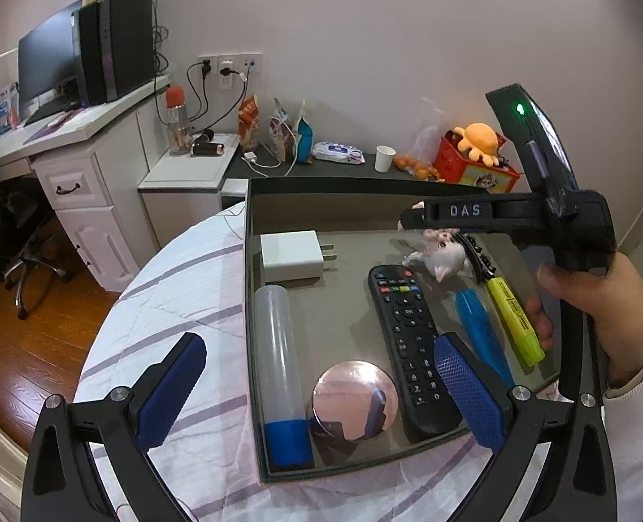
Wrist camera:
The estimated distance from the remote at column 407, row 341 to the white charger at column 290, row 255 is 114 millimetres.
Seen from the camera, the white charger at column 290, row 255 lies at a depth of 223 millimetres.
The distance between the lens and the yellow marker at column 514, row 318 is 215 millimetres.
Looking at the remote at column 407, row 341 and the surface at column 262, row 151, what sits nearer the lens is the remote at column 407, row 341.
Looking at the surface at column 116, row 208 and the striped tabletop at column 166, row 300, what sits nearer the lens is the striped tabletop at column 166, row 300.
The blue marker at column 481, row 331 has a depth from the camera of 203 millimetres.
